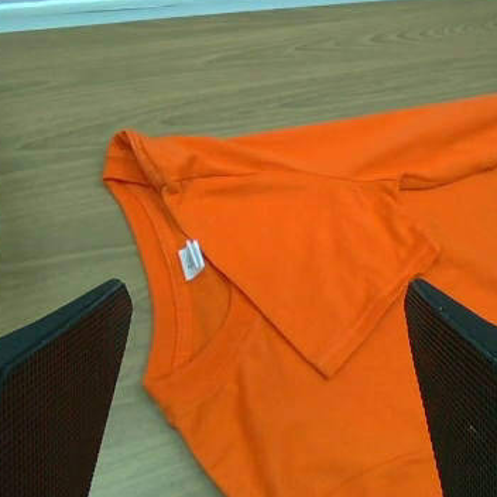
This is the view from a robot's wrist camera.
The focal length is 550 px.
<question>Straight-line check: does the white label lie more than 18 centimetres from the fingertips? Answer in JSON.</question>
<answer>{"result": true}</answer>
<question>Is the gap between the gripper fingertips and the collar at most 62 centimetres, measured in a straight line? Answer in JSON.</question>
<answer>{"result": true}</answer>
